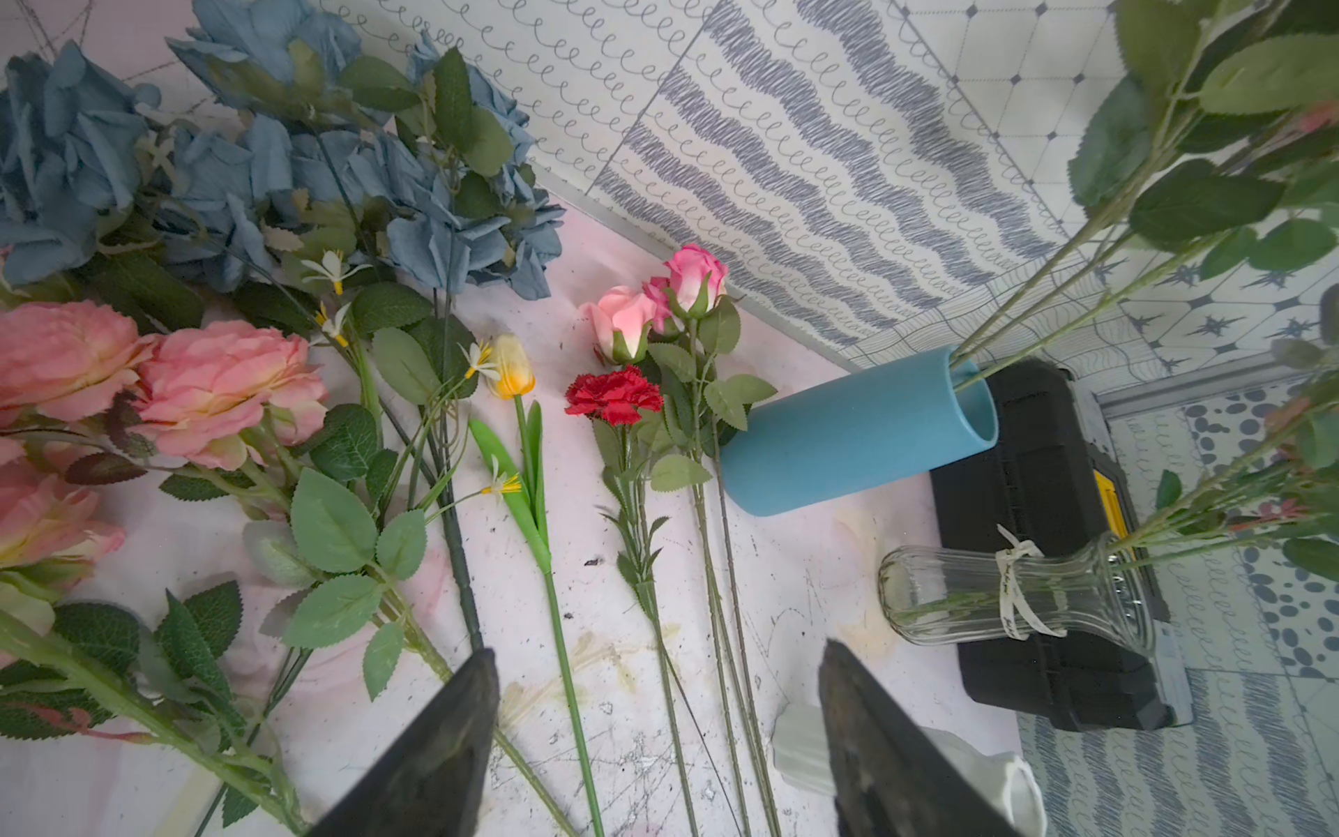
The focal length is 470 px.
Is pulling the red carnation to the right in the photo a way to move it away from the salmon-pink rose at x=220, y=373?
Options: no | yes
yes
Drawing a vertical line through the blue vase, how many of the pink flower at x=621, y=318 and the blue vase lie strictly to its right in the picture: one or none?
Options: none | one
none
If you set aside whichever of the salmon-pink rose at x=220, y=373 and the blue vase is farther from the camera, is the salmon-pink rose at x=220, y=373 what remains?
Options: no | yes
yes
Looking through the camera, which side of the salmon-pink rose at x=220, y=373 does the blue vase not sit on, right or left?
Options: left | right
left
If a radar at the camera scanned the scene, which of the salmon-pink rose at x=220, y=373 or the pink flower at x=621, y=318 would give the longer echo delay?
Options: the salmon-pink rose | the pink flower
the pink flower
